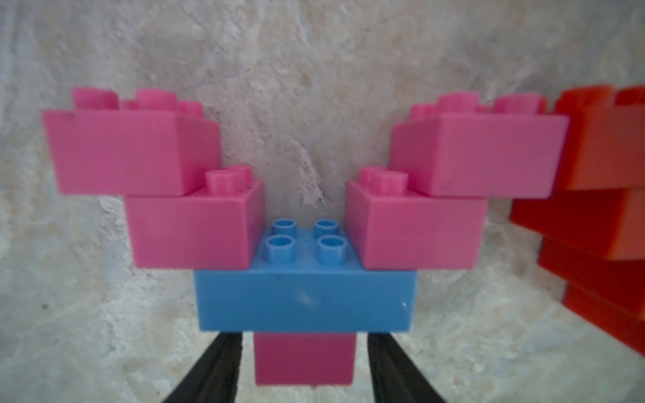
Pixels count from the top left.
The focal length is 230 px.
**Question:** how far to the pink brick located at (296, 358) from the fingertips
Measure in inches.
**Answer:** 0.7 in

